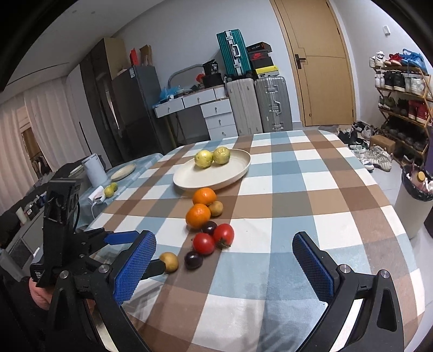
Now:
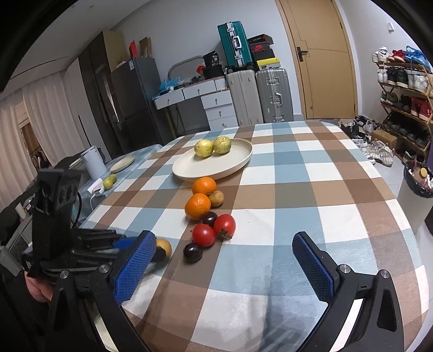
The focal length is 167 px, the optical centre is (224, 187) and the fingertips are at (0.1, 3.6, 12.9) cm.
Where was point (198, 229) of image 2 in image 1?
[198, 238]
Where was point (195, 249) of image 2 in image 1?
[196, 257]
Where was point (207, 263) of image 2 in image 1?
[207, 270]
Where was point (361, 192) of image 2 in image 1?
[356, 200]
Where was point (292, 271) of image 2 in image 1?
[288, 277]
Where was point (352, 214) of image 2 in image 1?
[347, 221]
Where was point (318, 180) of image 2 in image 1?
[314, 189]
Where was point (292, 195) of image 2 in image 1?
[289, 205]
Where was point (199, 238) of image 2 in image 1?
[199, 247]
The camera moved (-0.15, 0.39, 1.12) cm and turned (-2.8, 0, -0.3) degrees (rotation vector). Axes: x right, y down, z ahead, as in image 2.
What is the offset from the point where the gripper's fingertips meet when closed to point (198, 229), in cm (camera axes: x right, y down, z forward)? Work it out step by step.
Same point in image 1: (198, 238)
Lens distortion: small
With the camera's turn undone = (198, 238) rotated by (2.8, 0, 0.3) degrees = (198, 229)
Disparity in x = 198 - 198 = 0 px, too small to triangulate
Estimated depth ≈ 20.1 cm
Right of the camera ≈ -3.2 cm
Down from the camera ≈ 5.2 cm
From the fingertips = (right, down, depth) - fingertips = (-3.2, 5.2, 20.1) - (0.1, 3.6, 12.9) = (-3.3, 1.6, 7.2) cm
If I closed now, would that point be between the fingertips? no
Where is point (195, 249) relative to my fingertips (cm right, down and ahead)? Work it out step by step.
Same point in image 1: (196, 257)
Lens distortion: small
With the camera's turn undone = (196, 257) rotated by (2.8, 0, 0.3) degrees = (196, 247)
Disparity in y = 247 - 249 = -2 px, too small to triangulate
Estimated depth ≈ 18.6 cm
Right of the camera ≈ -3.4 cm
Down from the camera ≈ 7.3 cm
From the fingertips = (right, down, depth) - fingertips = (-3.4, 7.3, 18.6) - (0.1, 3.6, 12.9) = (-3.5, 3.7, 5.7) cm
If I closed now, would that point be between the fingertips? no
